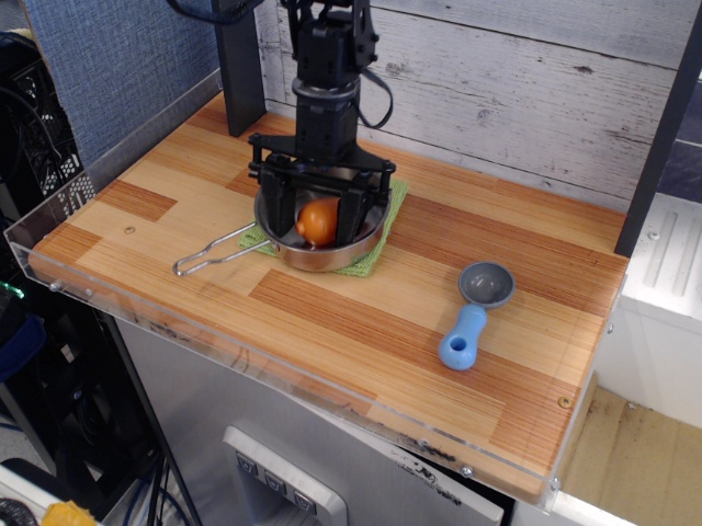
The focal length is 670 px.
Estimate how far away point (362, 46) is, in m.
0.39
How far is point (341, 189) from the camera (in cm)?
44.0
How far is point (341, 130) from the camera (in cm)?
41.9
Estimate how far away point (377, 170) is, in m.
0.42
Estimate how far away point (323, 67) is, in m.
0.39
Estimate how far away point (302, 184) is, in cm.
44.8
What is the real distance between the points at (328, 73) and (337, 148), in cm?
4.8
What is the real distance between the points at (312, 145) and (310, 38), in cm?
6.6
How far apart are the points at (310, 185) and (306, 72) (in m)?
0.08
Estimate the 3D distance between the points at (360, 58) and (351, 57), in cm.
0.6
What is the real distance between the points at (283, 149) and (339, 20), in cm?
8.7
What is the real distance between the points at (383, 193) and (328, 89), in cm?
7.6
